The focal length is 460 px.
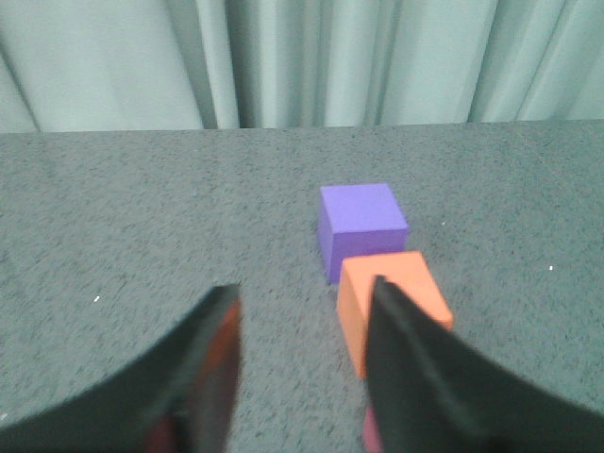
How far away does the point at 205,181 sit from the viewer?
0.501 metres

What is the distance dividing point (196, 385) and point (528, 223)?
0.458 meters

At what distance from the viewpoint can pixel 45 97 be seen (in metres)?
0.552

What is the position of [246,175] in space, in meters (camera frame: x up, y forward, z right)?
(0.034, 0.513, -0.062)

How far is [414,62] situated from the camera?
0.581 meters

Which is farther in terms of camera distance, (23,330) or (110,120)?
(110,120)

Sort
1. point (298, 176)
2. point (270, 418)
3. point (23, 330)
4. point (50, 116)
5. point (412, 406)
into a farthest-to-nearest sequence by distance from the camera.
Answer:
1. point (50, 116)
2. point (298, 176)
3. point (23, 330)
4. point (270, 418)
5. point (412, 406)

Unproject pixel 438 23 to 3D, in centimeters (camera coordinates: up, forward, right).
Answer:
(21.4, 54.6, 15.9)

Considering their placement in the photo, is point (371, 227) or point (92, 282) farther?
point (92, 282)

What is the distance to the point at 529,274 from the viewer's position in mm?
410

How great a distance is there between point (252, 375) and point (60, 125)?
0.421 m

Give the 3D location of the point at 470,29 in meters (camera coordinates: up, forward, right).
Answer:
(0.205, 0.545, 0.196)

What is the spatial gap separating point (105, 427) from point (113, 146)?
0.535 metres

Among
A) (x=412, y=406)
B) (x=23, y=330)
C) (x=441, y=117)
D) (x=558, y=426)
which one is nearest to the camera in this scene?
(x=558, y=426)

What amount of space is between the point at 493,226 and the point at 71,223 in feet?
1.337

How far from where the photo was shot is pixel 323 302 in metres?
0.379

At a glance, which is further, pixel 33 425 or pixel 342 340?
pixel 342 340

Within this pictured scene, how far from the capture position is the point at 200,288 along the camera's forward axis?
386 mm

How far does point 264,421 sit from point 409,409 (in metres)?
0.245

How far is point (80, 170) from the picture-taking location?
0.509 meters

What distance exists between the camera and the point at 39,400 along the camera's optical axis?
1.011ft

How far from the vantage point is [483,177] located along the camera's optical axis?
1.715 ft
